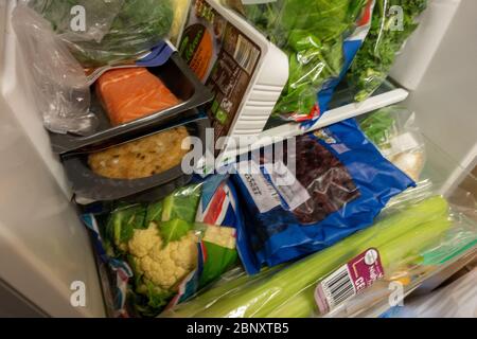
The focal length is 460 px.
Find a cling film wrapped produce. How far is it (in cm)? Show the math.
Pixel: (169, 245)
Edge pixels: (116, 277), (236, 206)
Apparent size = √((236 - 116)² + (277 - 206)²) = 139 px
Actual size ≈ 16.4 cm
Distance = focal length × actual size / apparent size = 460 × 16.4 / 139 = 54.3 cm
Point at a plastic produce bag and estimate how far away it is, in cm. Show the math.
Pixel: (315, 196)
Edge pixels: (239, 243), (381, 156)
Apparent size = √((381 - 239)² + (243 - 156)²) = 167 px
Actual size ≈ 20.6 cm
Distance = focal length × actual size / apparent size = 460 × 20.6 / 167 = 56.7 cm
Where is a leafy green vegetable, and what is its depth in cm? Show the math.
Pixel: (321, 264)
Edge pixels: (169, 315), (446, 215)
Apparent size = √((446 - 169)² + (315 - 215)²) = 294 px
Actual size ≈ 34.8 cm
Distance = focal length × actual size / apparent size = 460 × 34.8 / 294 = 54.4 cm
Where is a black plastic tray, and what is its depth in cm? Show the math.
Pixel: (110, 132)
Edge pixels: (53, 152), (199, 82)
Apparent size = √((199 - 53)² + (152 - 82)²) = 162 px
Actual size ≈ 16.7 cm
Distance = focal length × actual size / apparent size = 460 × 16.7 / 162 = 47.4 cm
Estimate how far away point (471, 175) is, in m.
0.620
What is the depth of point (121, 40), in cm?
47.2
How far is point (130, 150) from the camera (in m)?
0.469
